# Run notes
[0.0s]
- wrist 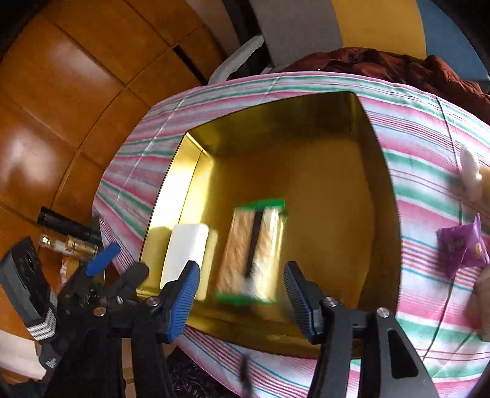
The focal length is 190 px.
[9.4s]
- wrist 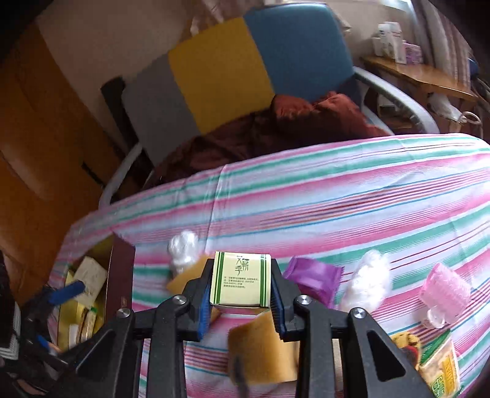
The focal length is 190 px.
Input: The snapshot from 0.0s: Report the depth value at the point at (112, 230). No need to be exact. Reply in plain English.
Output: Estimated at 15 in.
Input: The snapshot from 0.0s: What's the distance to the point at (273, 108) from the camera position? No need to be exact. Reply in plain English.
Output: It's about 10 in away.
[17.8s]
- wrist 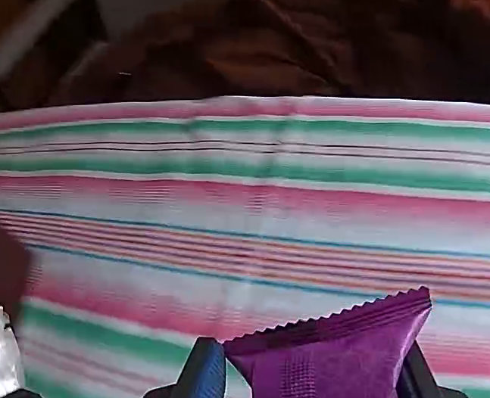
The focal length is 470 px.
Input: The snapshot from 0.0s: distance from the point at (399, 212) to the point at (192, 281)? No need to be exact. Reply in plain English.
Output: Roughly 8 in.
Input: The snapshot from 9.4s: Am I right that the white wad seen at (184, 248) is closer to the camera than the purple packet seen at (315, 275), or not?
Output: Nope
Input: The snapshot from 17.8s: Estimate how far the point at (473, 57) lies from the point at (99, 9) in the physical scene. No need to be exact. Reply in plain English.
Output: Roughly 35 in in a straight line.
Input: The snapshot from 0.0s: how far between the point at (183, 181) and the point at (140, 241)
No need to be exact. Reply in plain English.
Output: Looks like 6 in.
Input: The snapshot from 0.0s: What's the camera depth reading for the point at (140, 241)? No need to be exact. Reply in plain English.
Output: 12 in, roughly.
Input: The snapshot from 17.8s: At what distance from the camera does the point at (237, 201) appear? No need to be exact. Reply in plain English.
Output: The depth is 13 in.
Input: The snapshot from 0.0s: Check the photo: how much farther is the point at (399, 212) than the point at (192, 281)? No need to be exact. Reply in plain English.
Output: It's 2 in farther away.
